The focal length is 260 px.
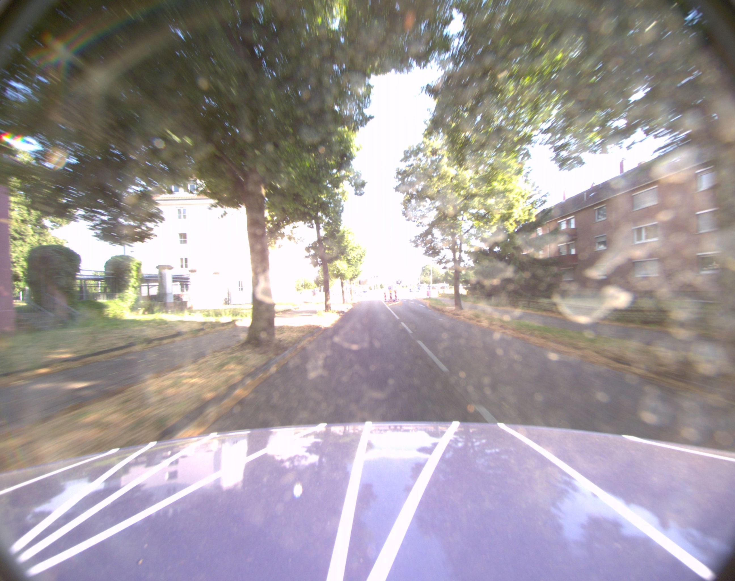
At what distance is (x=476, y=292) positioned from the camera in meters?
28.7

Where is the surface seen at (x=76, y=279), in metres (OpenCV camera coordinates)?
(-15.13, -0.69, 13.38)

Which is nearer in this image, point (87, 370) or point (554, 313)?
point (87, 370)

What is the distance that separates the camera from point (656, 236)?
22.9 m

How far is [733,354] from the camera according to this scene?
3.71 meters

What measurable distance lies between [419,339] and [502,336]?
9.75 ft

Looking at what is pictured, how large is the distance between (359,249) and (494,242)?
542 inches

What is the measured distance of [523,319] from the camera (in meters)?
12.7

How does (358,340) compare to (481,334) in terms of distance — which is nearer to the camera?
(358,340)

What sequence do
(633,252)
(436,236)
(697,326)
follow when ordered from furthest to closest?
1. (633,252)
2. (436,236)
3. (697,326)

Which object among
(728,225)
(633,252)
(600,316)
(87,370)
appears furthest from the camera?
(633,252)

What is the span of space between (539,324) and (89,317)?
2254 cm

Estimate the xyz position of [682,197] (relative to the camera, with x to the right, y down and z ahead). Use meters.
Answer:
(21.90, -6.66, 18.02)

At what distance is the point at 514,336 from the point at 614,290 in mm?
22815

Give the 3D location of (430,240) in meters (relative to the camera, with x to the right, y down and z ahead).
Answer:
(3.91, -3.35, 16.46)

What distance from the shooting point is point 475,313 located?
50.7ft

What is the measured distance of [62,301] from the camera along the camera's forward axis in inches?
502

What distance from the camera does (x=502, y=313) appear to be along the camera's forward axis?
15682 millimetres

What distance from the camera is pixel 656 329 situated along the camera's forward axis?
818 centimetres

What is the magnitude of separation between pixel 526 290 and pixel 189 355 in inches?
1158

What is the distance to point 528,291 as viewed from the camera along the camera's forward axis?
2933 cm

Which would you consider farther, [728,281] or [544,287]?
[544,287]

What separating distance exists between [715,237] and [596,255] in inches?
1071
